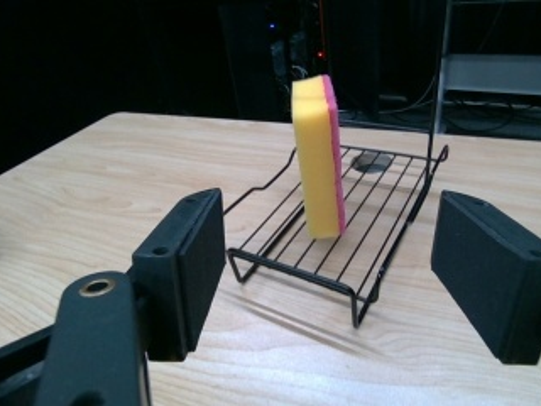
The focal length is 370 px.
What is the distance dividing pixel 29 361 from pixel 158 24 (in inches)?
66.56

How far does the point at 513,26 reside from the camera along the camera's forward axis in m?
1.490

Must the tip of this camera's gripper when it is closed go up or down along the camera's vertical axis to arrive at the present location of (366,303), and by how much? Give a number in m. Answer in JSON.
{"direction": "down", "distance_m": 0.068}

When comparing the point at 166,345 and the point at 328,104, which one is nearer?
the point at 166,345

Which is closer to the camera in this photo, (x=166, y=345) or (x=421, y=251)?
(x=166, y=345)

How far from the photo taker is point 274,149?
0.509m

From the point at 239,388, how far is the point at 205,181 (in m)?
0.279

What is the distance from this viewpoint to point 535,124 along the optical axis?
1.658 m

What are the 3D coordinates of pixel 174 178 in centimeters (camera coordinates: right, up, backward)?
(-12.4, 3.2, -49.3)

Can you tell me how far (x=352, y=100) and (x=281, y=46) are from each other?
487 mm

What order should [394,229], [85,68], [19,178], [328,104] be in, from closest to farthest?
[328,104]
[394,229]
[19,178]
[85,68]

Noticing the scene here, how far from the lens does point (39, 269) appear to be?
0.392m

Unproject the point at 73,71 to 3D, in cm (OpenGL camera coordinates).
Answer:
(-63.7, 42.6, -123.7)

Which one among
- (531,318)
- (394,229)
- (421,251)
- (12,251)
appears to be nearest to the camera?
(531,318)

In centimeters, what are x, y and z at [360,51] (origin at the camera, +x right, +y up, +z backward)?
(34.4, 57.2, -136.2)

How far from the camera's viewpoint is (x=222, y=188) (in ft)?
1.486

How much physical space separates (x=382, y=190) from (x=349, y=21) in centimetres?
114.4

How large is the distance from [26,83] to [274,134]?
0.948 meters

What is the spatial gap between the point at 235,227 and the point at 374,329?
179 mm

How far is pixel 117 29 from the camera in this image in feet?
4.466

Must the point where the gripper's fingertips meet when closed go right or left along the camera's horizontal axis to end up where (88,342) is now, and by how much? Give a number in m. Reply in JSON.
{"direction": "left", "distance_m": 0.044}

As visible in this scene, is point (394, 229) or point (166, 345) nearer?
point (166, 345)

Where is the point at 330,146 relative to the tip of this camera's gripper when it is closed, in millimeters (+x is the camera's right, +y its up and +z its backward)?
(23, 47, -134)

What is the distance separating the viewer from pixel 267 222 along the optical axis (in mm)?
381

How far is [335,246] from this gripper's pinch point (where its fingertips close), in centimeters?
23.2

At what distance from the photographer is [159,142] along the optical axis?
596mm

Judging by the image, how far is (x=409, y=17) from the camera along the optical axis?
1.834 metres
